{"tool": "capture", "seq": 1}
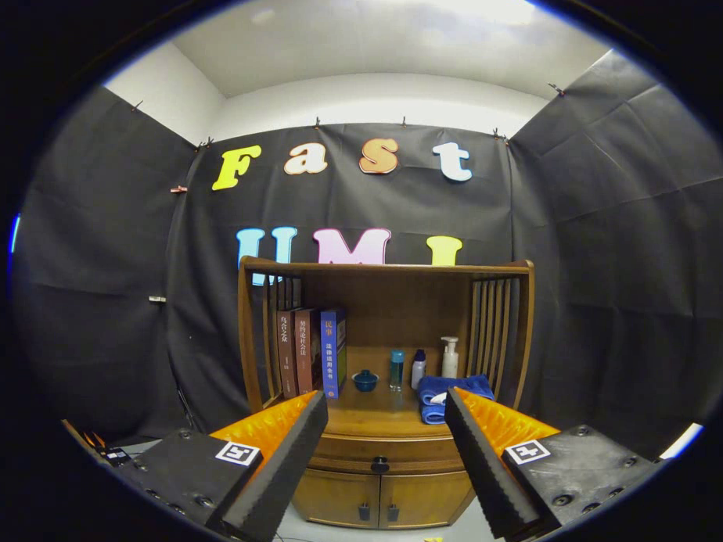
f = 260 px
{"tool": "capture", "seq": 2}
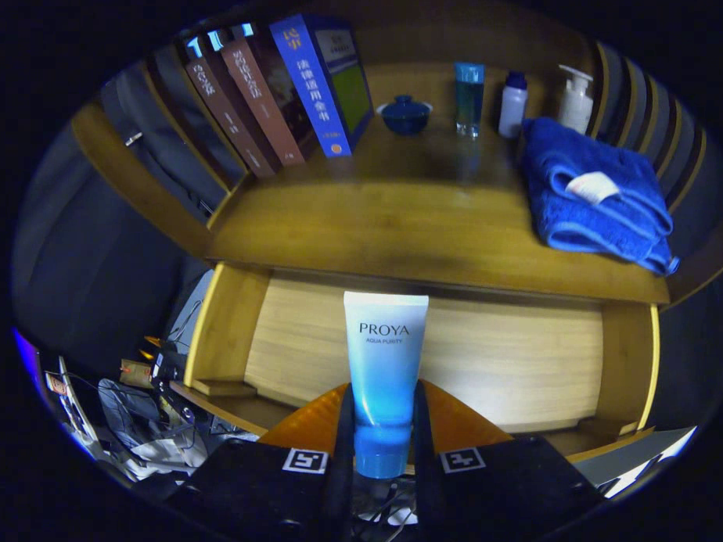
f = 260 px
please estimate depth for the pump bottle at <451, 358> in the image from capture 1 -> 62.1 cm
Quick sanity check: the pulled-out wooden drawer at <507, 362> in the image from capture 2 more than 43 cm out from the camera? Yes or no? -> no
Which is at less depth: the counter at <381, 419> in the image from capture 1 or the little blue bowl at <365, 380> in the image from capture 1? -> the counter
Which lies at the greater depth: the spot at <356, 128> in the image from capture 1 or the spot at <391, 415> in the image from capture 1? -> the spot at <356, 128> in the image from capture 1
